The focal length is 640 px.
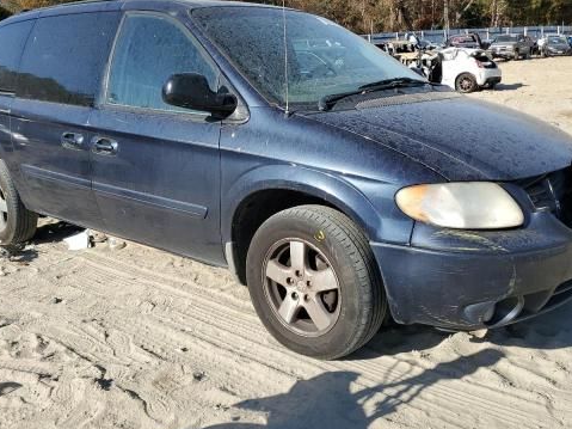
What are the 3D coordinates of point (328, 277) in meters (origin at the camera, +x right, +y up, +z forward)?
(0.20, -0.30, 3.08)

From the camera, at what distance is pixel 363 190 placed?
9.52 feet

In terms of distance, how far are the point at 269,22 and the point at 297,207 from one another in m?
1.43

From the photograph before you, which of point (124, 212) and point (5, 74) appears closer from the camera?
point (124, 212)

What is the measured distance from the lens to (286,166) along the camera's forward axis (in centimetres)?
312

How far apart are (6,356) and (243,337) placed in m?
1.26

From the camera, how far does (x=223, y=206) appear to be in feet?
11.2

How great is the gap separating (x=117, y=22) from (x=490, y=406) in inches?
121

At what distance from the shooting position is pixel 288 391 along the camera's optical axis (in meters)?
3.02

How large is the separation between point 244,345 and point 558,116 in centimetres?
1069

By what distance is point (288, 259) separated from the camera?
129 inches

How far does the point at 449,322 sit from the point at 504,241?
442mm

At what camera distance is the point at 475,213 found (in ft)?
9.20

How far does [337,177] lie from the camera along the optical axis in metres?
2.97

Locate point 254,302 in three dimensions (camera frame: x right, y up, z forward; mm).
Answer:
(-165, -468, 3418)

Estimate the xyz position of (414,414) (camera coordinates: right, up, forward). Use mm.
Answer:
(558, -863, 2831)

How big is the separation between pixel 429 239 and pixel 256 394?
1.07 m

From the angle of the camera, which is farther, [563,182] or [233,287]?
[233,287]

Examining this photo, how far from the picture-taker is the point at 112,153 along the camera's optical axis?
3.85m

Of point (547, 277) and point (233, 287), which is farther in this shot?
point (233, 287)

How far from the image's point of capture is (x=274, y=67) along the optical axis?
3526 millimetres

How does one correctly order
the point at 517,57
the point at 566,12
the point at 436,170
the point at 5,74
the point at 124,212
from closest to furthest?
1. the point at 436,170
2. the point at 124,212
3. the point at 5,74
4. the point at 517,57
5. the point at 566,12

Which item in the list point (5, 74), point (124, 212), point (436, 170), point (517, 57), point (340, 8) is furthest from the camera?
point (340, 8)
